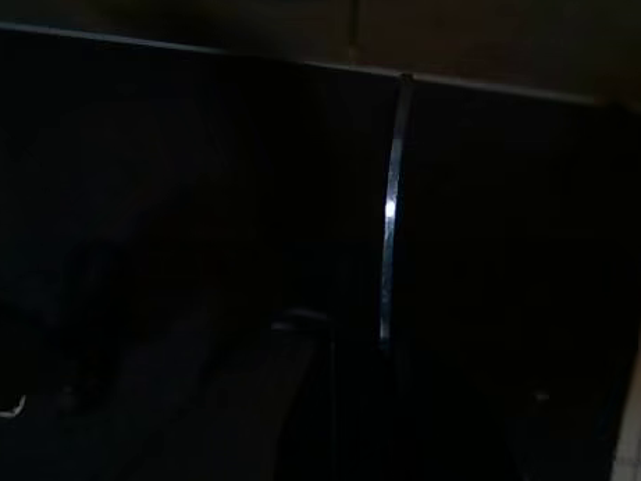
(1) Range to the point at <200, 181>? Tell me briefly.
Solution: Along the camera's viewing axis, the point at <200, 181> is 24.8 in out.
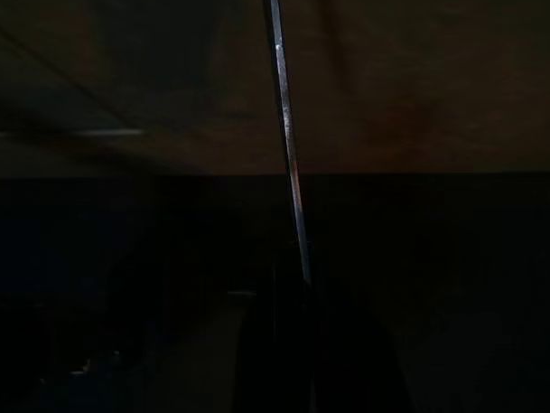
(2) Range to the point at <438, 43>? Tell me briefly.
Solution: Along the camera's viewing axis, the point at <438, 43> is 9.0 in out.
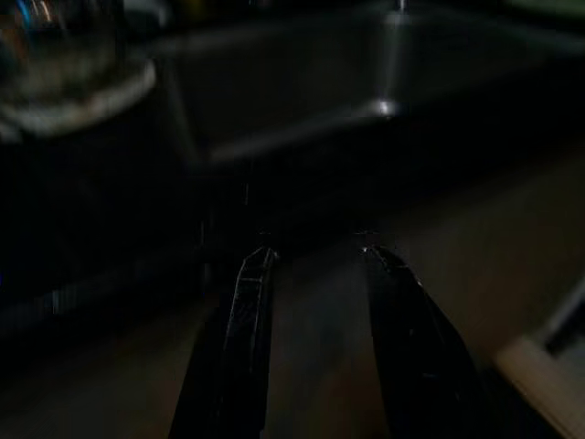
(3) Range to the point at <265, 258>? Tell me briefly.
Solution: Along the camera's viewing axis, the point at <265, 258> is 3.8 in out.
